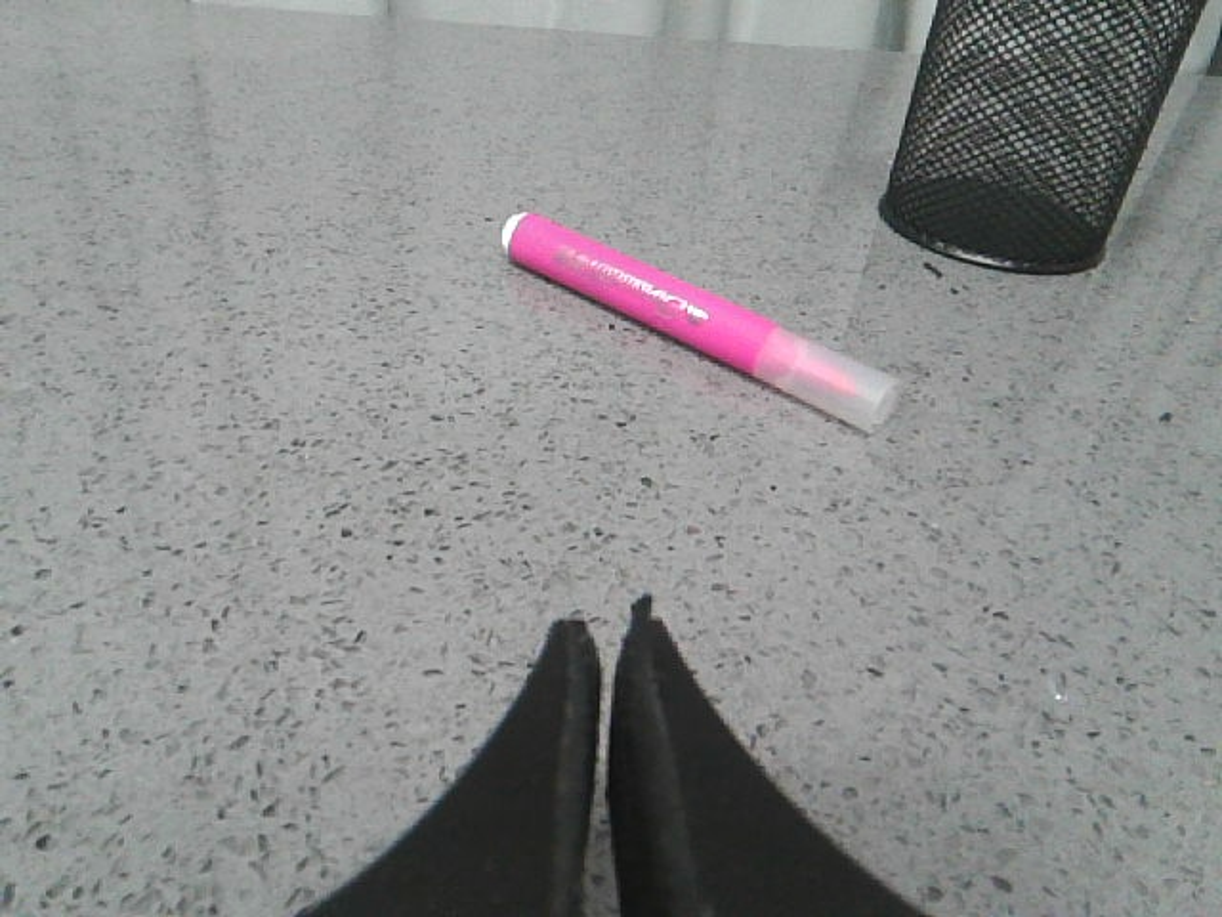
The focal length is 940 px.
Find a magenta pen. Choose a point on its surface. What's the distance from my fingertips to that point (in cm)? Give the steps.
Where the fingertips would meet: pixel (608, 688), depth: about 11.6 cm
Magenta pen: pixel (692, 318), depth: about 26.1 cm
Ahead = object depth - fingertip depth = 26.1 - 11.6 = 14.5 cm
Right of the fingertips: about 2.3 cm
Down from the fingertips: about -6.1 cm
Straight-line distance = sqrt(ahead^2 + right^2 + down^2) = sqrt(14.5^2 + 2.3^2 + (-6.1)^2) = 15.9 cm
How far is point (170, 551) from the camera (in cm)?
18.5
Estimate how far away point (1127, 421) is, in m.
0.25
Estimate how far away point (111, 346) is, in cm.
24.2
